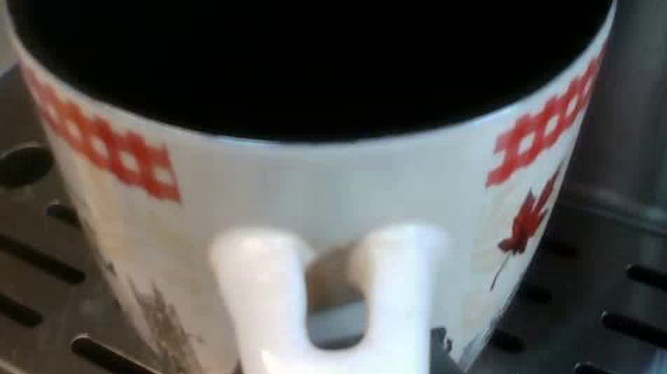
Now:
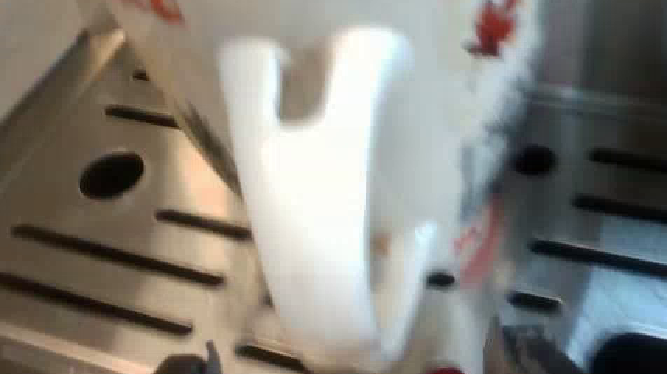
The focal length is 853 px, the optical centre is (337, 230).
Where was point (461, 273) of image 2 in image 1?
moved
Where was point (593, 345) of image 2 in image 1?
out of view
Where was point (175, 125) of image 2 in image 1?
hidden
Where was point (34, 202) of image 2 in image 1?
out of view
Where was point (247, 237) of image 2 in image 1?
hidden
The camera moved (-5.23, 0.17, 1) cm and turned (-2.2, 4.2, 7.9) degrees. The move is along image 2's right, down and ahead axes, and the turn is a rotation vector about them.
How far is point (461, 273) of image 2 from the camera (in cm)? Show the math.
Match in image 1: it moved, so can't triangulate
Estimated depth ≈ 20.2 cm
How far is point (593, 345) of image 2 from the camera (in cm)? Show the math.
Match in image 1: out of view, so can't triangulate
Estimated depth ≈ 18.5 cm
